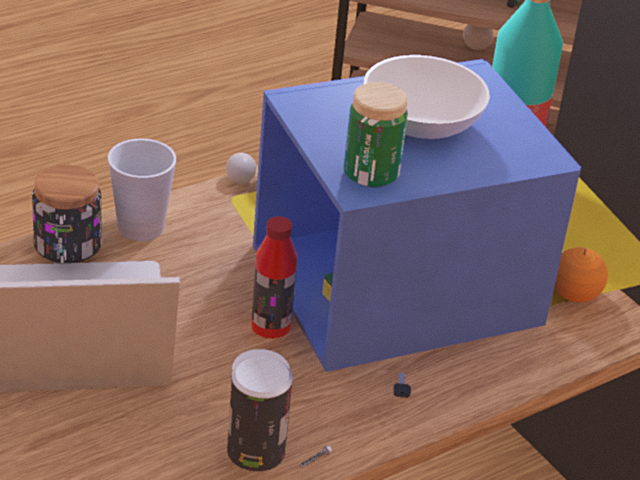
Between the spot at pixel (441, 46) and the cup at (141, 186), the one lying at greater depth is the spot at pixel (441, 46).
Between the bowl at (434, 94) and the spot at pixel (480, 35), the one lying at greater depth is the spot at pixel (480, 35).
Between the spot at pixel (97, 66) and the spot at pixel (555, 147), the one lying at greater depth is the spot at pixel (97, 66).
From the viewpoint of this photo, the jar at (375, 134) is 1.7 m away.
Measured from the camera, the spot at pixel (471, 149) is 1.8 m away.
